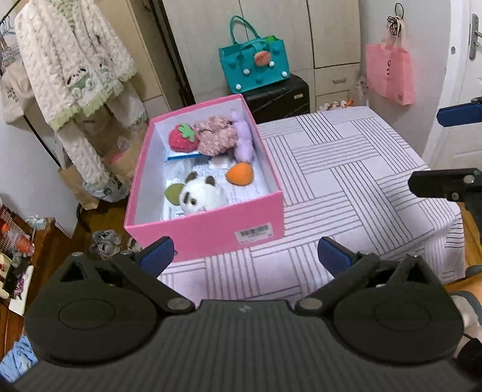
Camera directions only: what left/right, up/down and forward/back move takes the green sponge egg at <173, 194> to the floral fabric scrunchie at <215, 135>? Measure in inches. Positive means right and up and forward.
Answer: 3.0, 4.3, 0.5
The pink cardboard box at <208, 232> is where the red felt strawberry at <181, 139> needs to go. Does it have to move closer to the camera or farther from the camera?
Answer: closer
Is the red felt strawberry at <181, 139> narrow enough for the robot's fingers, which open to 4 inches? Reply YES or NO.
Answer: YES
